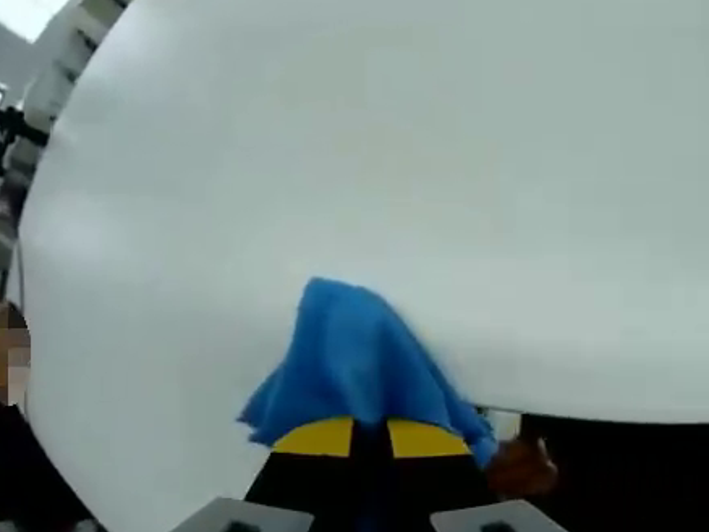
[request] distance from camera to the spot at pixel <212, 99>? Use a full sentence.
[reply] As far as I can tell, the spot at pixel <212, 99> is 0.237 m from the camera.
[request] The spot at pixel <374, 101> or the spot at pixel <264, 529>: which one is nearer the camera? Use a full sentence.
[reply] Between the spot at pixel <374, 101> and the spot at pixel <264, 529>, the one that comes first in depth is the spot at pixel <264, 529>.
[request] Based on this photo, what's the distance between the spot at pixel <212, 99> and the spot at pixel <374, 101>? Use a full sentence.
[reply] The 3D distance between the spot at pixel <212, 99> and the spot at pixel <374, 101> comes to 0.143 m.
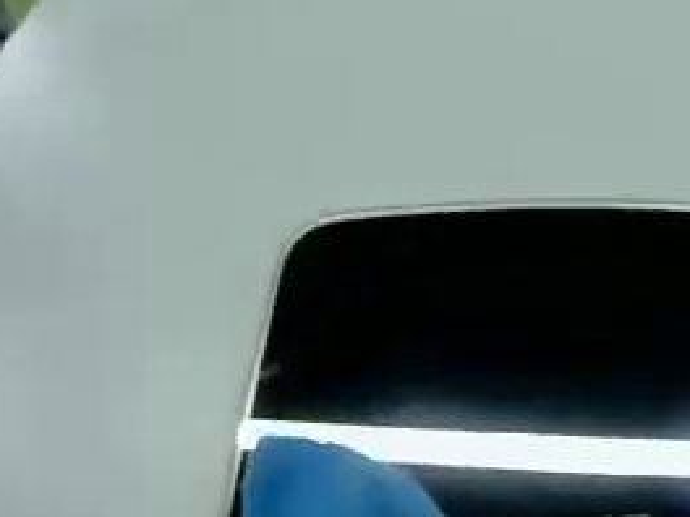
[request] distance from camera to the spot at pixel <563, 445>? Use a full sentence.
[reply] As far as I can tell, the spot at pixel <563, 445> is 0.121 m from the camera.
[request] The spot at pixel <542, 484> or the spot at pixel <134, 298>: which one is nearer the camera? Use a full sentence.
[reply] Between the spot at pixel <542, 484> and the spot at pixel <134, 298>, the one that comes first in depth is the spot at pixel <542, 484>.
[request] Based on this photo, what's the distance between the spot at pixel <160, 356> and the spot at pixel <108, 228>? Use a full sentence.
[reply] The 3D distance between the spot at pixel <160, 356> and the spot at pixel <108, 228> comes to 0.096 m.
